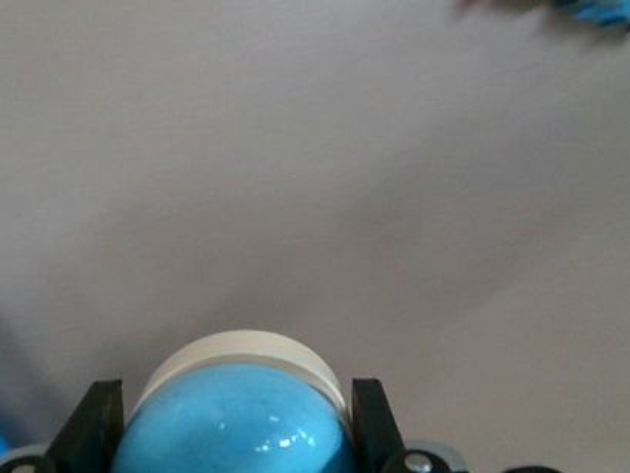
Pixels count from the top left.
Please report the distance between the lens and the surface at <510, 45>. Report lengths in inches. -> That's 10.3 inches.
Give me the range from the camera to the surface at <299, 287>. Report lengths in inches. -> Estimated at 11.0 inches.
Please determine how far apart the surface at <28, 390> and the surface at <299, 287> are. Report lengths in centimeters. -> About 13.8 centimeters apart.
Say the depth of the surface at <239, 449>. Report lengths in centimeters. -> Approximately 12.7 centimeters.
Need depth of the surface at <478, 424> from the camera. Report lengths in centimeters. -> That's 29.9 centimeters.
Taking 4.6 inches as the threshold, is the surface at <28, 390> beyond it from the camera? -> yes
